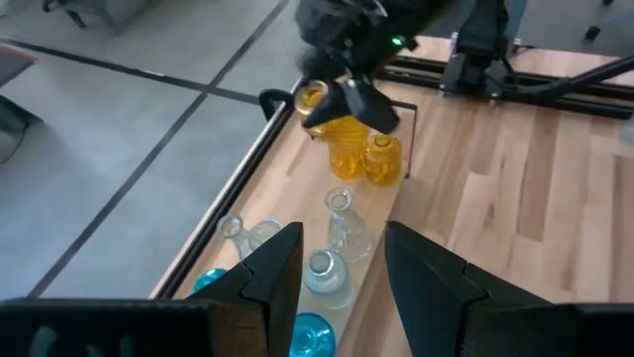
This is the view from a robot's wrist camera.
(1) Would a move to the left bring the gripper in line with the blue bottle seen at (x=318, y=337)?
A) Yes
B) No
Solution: A) Yes
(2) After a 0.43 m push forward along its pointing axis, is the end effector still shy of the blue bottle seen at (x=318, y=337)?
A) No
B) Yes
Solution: A) No
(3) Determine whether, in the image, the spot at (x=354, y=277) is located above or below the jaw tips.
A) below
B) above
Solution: A) below
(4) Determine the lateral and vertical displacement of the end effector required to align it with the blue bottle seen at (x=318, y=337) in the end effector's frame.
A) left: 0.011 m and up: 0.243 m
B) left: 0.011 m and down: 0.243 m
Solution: B) left: 0.011 m and down: 0.243 m
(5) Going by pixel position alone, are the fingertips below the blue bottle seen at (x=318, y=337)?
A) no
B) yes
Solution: A) no
